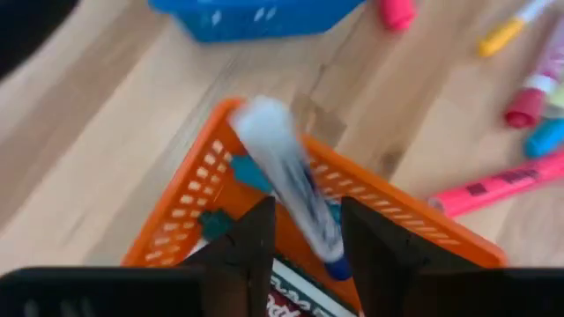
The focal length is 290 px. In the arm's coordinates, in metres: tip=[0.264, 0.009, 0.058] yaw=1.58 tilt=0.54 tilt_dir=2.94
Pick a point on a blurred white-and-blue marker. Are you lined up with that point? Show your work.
Blurred white-and-blue marker: at (291, 180)
Spot straight below the gripper: (308, 211)
Error right in the image ≈ -0.008 m
Error up in the image ≈ 0.012 m
Image right, in the arm's axes = (cos(yaw), sin(yaw)) = (cos(1.58), sin(1.58)) = (-0.009, 1.000)
Image up, in the arm's axes = (-sin(yaw), cos(yaw)) = (-1.000, -0.009)
Move = error right × image right + error up × image up = -0.008 × (-0.009, 1.000) + 0.012 × (-1.000, -0.009) = (-0.012, -0.008) m
New position = tip + move = (0.264, 0.009) + (-0.012, -0.008) = (0.252, 0.001) m
Distance to move = √((-0.012)² + (-0.008)²) = 0.014 m
Lined up (within 0.02 m)? 0.014 < 0.02, so yes
